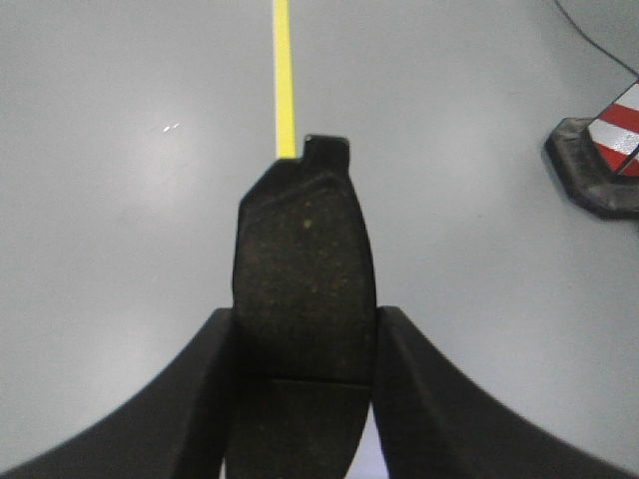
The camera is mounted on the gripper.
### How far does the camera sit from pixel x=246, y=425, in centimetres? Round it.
12 centimetres

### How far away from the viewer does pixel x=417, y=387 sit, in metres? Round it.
0.09 metres

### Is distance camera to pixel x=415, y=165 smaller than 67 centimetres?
No

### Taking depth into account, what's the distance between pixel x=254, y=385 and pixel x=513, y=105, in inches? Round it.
71 inches

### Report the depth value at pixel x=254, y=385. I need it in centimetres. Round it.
12 centimetres

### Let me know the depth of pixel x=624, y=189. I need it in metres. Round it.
1.45 metres

